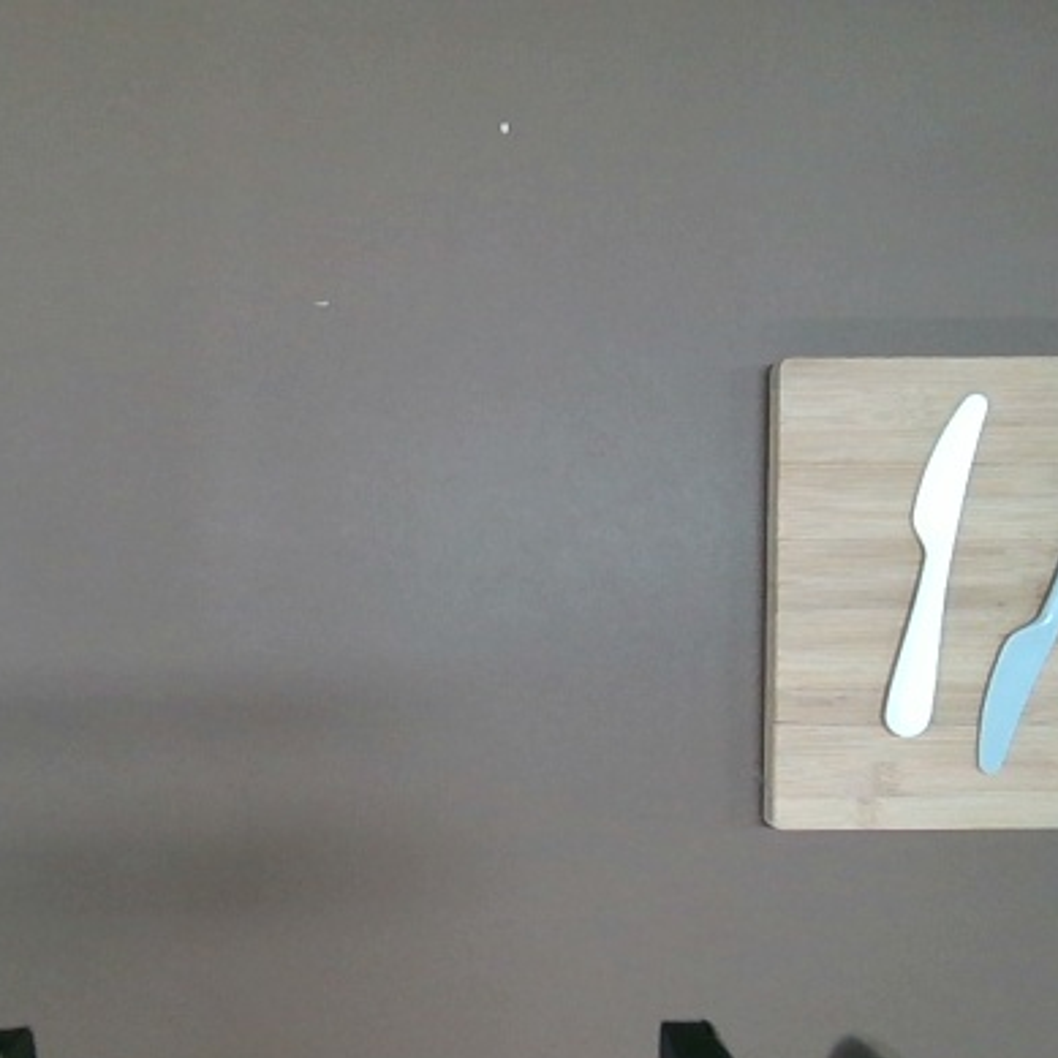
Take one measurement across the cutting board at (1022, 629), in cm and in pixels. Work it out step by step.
True size ≈ 23.4 cm
Edges: (1022, 360), (1022, 825)
Size in the image = 825 - 360 = 465 px
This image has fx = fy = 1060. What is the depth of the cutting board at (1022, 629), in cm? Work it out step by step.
Depth = focal length · true size / size in the image = 1060 · 23.4 / 465 = 53.3 cm
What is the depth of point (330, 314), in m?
0.532
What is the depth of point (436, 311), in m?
0.531
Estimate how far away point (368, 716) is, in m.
0.544
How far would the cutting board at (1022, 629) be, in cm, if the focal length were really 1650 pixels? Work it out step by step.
Depth = focal length · true size / size in the image = 1650 · 23.4 / 465 = 83.0 cm
